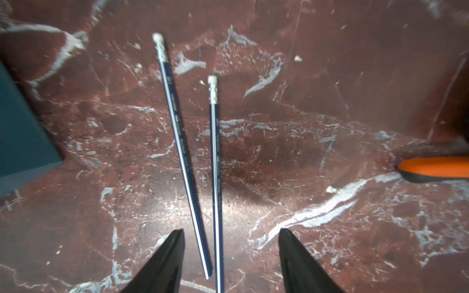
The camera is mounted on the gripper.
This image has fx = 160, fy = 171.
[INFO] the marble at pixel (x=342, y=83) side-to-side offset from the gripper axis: right: 8 cm
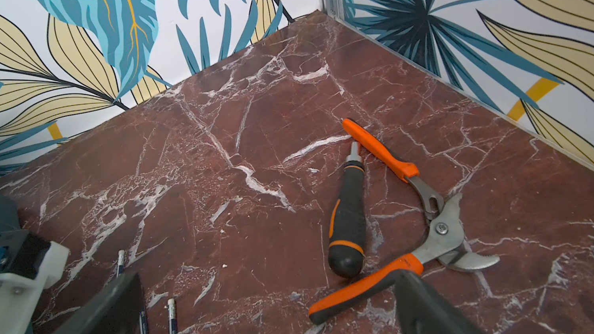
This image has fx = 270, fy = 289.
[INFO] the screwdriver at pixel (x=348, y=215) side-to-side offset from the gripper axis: right: 8 cm
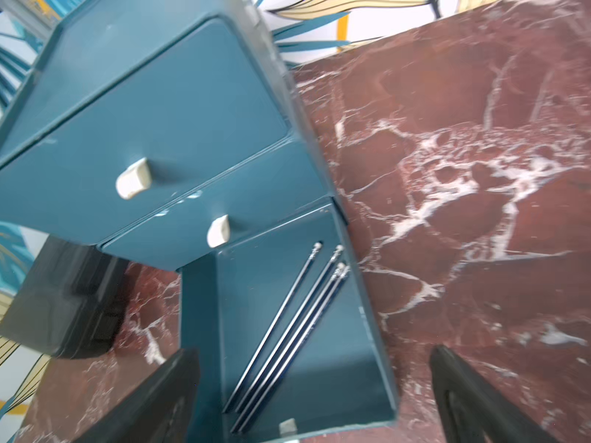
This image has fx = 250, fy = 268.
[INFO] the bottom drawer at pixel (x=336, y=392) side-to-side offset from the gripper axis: right: 2 cm
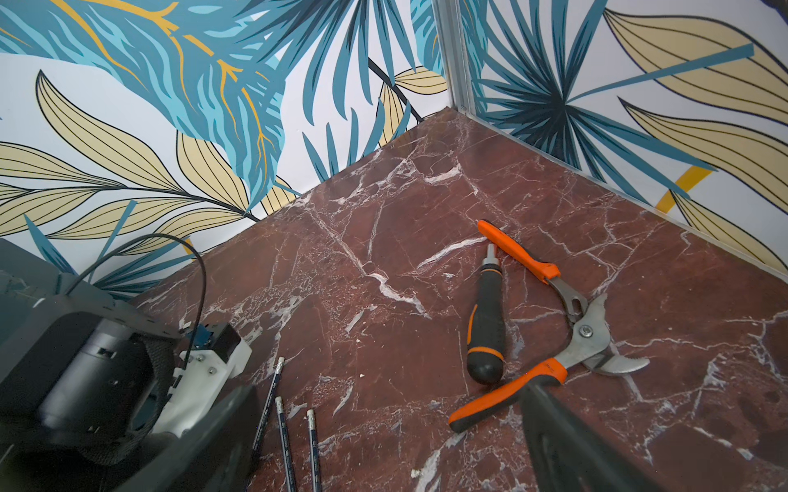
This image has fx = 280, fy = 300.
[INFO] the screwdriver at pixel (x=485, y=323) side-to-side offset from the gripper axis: right: 9 cm
